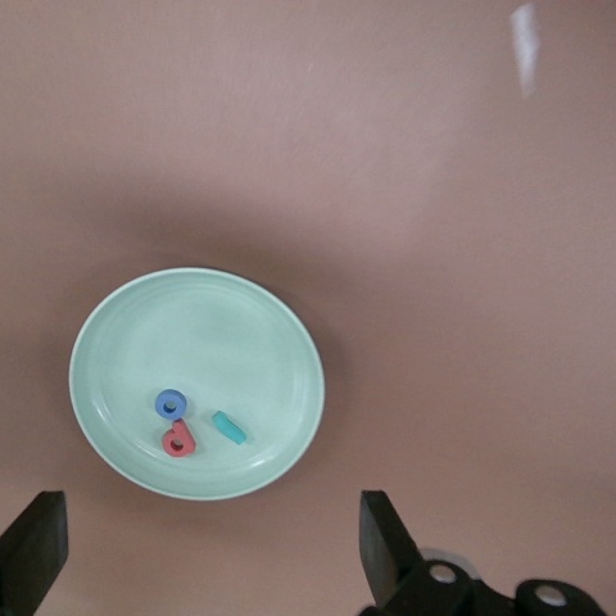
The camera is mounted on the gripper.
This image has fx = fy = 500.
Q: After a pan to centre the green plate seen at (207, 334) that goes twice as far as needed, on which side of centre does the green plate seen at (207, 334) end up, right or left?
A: Right.
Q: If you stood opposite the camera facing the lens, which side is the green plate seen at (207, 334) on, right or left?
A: Right.
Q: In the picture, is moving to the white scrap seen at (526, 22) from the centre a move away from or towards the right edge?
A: Towards.
